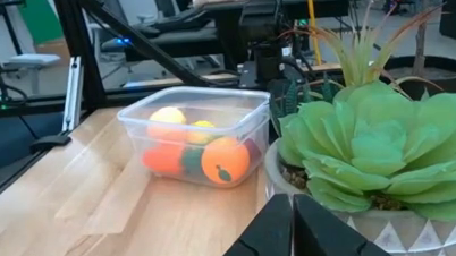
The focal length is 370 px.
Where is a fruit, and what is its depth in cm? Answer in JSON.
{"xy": [226, 158], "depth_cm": 41.0}
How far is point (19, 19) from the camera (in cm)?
433.9
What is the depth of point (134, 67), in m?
0.990
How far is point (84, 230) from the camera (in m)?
0.384
